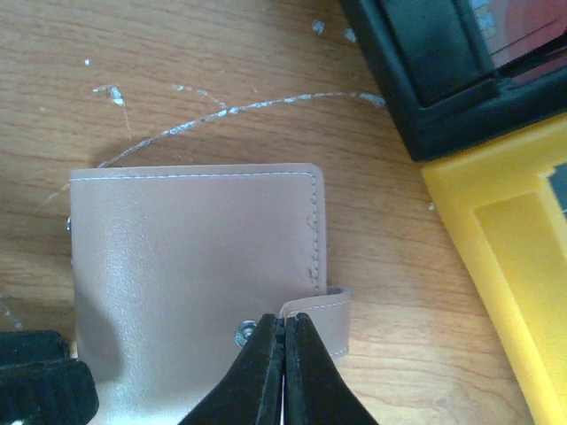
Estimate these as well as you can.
Within 0.01m, is the end effector aimed at the card holder at pixel x=190, y=251?
(A) No
(B) Yes

A

gripper pushed 0.045m where it points... still short of the card holder at pixel x=190, y=251?
(A) No
(B) Yes

A

